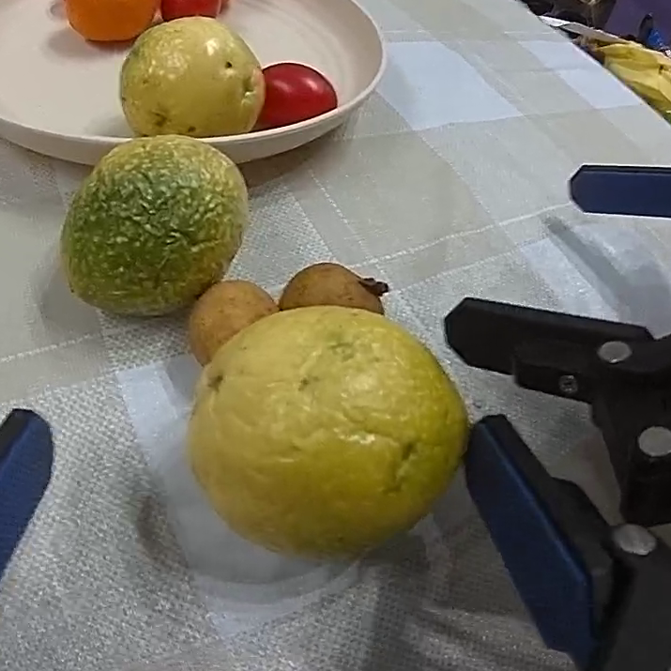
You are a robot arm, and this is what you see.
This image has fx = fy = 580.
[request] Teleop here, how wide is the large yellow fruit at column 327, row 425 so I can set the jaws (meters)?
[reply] Best guess: 0.049 m.
